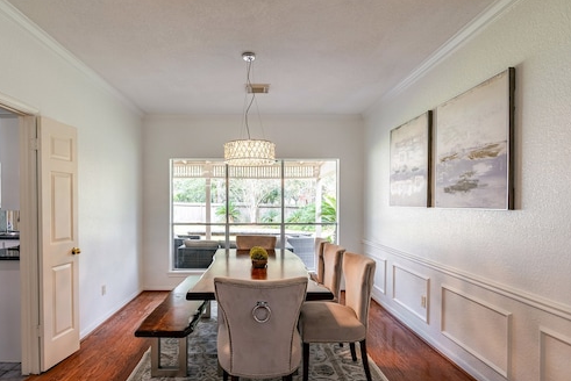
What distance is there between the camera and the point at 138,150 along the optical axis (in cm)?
468

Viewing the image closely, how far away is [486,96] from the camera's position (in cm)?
253

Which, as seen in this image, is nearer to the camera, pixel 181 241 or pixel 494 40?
pixel 494 40

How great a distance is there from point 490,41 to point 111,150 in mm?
3675

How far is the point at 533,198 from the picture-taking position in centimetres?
216

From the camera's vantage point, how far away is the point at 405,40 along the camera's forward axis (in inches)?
113

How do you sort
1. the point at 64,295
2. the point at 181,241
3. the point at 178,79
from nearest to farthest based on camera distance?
the point at 64,295 < the point at 178,79 < the point at 181,241

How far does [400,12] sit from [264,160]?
167cm

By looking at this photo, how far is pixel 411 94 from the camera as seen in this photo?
3705 millimetres

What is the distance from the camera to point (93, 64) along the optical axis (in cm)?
306

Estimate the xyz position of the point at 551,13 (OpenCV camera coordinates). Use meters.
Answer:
(1.46, -0.98, 2.09)

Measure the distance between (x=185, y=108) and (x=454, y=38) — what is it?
3203 millimetres

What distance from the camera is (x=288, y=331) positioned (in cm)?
191

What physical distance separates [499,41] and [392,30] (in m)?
0.70

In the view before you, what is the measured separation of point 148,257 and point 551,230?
4.56 metres

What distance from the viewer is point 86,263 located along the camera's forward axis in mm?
3170

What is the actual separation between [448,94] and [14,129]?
3627 millimetres

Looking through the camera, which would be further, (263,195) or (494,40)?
(263,195)

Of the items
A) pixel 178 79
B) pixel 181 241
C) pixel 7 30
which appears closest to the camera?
pixel 7 30

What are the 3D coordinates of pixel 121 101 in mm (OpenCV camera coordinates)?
(-2028, -1092, 4042)

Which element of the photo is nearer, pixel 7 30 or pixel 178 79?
pixel 7 30

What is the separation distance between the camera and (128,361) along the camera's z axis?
2652 mm

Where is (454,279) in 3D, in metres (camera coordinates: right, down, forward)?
(1.35, 0.73, 2.87)
